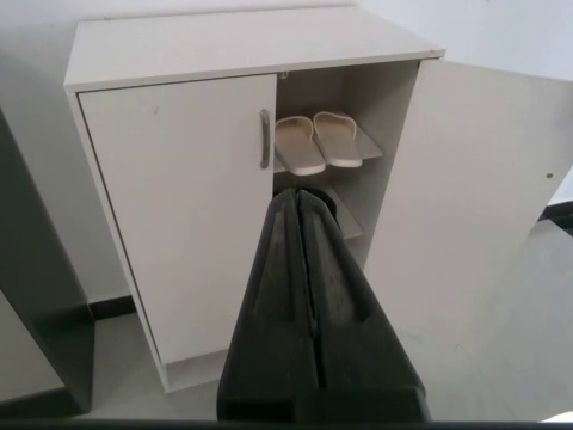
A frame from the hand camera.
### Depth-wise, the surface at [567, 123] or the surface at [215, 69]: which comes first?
surface at [215, 69]

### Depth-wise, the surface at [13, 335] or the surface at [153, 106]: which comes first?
surface at [153, 106]

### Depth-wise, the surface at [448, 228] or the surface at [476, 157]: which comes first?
surface at [476, 157]

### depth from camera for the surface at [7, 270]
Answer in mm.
604

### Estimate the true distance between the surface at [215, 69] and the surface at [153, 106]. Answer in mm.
89

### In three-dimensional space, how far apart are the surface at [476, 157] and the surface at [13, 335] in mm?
830

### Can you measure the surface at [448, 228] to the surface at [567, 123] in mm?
252

